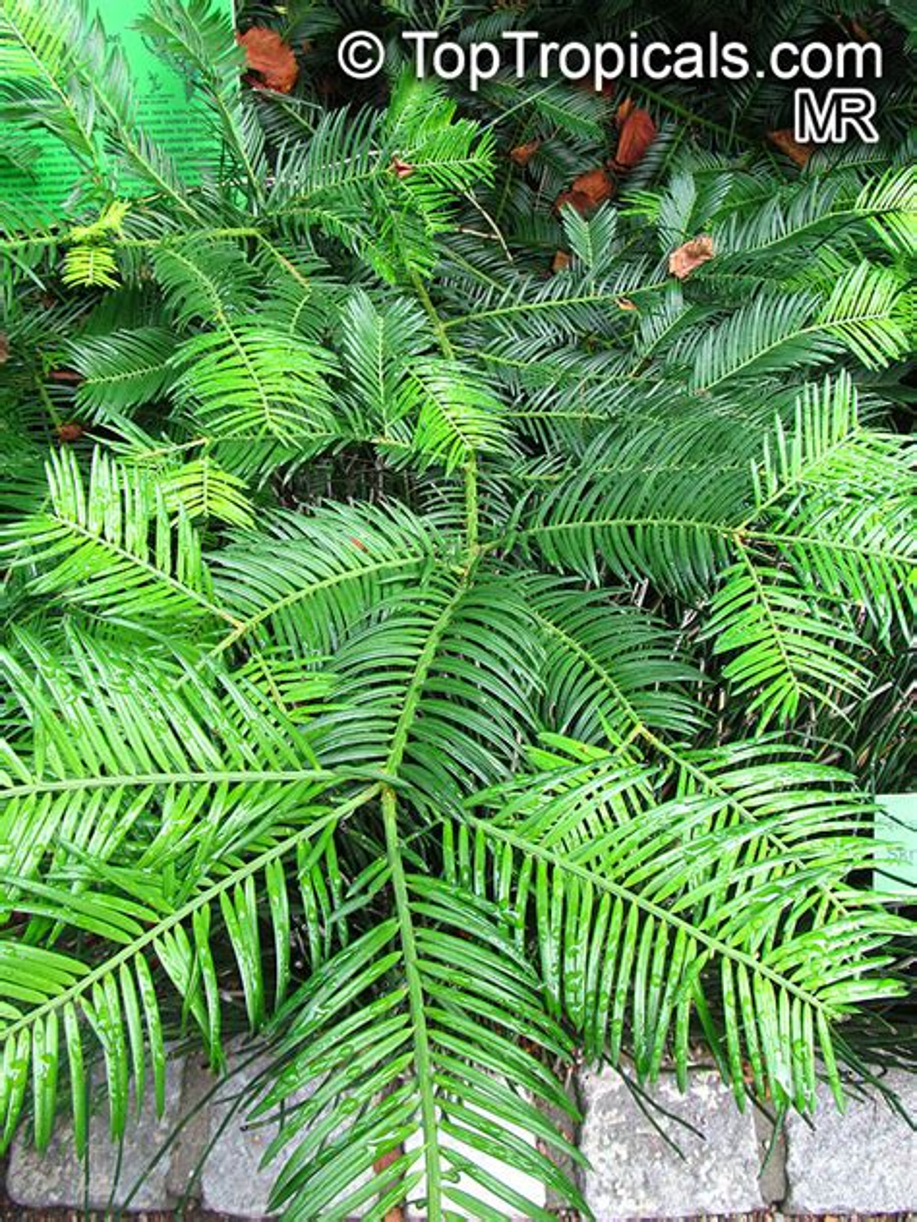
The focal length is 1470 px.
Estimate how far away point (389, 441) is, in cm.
76.4
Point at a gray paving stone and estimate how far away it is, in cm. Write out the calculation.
Position in the image: (654, 1163)
Opposite edges: (581, 1135), (759, 1166)
Apparent span = sqrt((759 - 581)**2 + (1166 - 1135)**2) = 181 px
Actual span ~ 10.0 cm
Depth = focal length * actual span / apparent span = 1470 * 10.0 / 181 = 81.2 cm
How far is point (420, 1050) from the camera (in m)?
0.54
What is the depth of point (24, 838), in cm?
55.6
